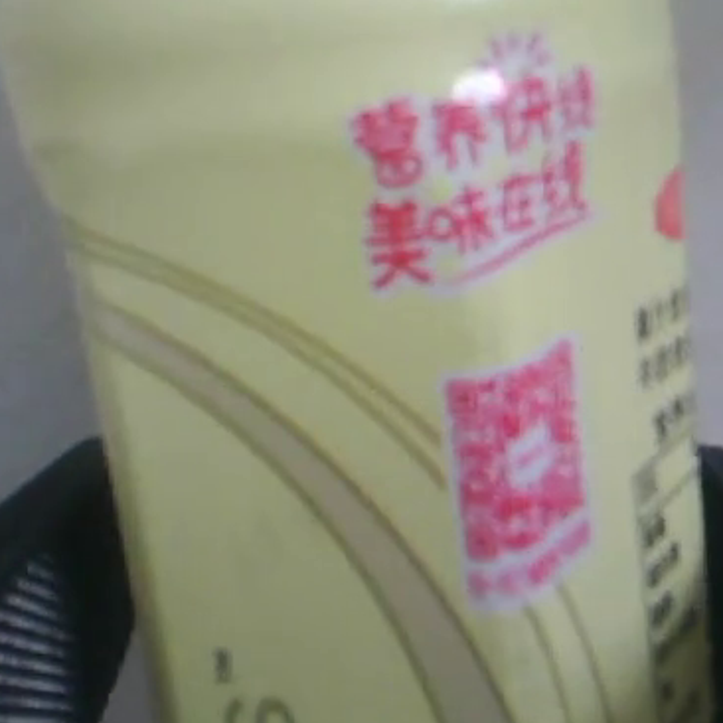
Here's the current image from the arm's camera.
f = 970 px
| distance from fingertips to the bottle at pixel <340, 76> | 2.6 in. |
